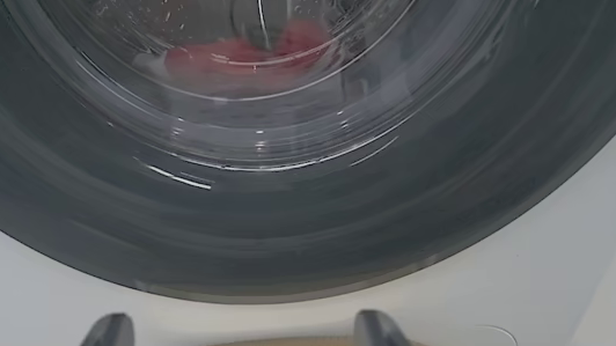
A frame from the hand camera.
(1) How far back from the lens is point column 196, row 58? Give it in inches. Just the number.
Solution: 14.2
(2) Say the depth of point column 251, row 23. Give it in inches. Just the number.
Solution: 14.9
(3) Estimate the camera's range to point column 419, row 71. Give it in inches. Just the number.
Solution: 13.9
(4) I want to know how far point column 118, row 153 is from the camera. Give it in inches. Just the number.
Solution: 13.6
